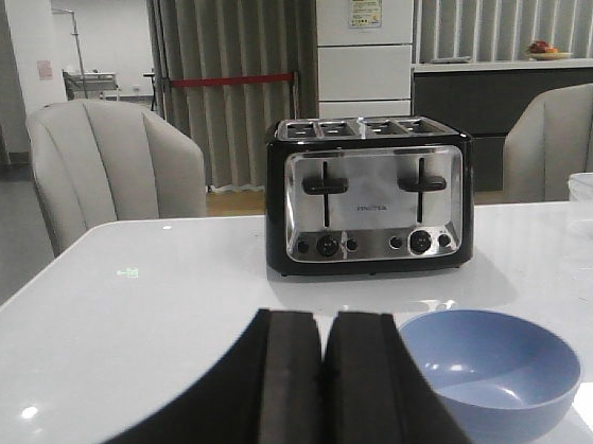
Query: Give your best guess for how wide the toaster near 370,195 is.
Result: 24.8 cm
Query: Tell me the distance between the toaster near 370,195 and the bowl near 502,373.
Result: 26.7 cm
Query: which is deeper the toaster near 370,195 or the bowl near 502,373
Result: the toaster
